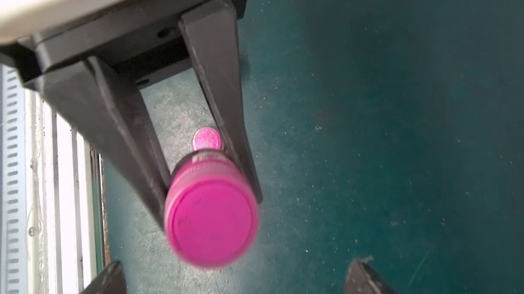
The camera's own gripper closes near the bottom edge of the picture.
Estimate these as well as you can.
Question: Please report the left/right offset of the pink lid @ (212, 218) from the gripper. Answer in centimetres. Number only. Positive means right.
Answer: -0.7

Question: Along the direction of approach, how far does the pink lid @ (212, 218) lie ahead of the tips? Answer in centimetres. Number only.
Answer: 0.7

Question: Looking through the wrist camera, do I go up or down to face the pink lid @ (212, 218) head-on?
Answer: up

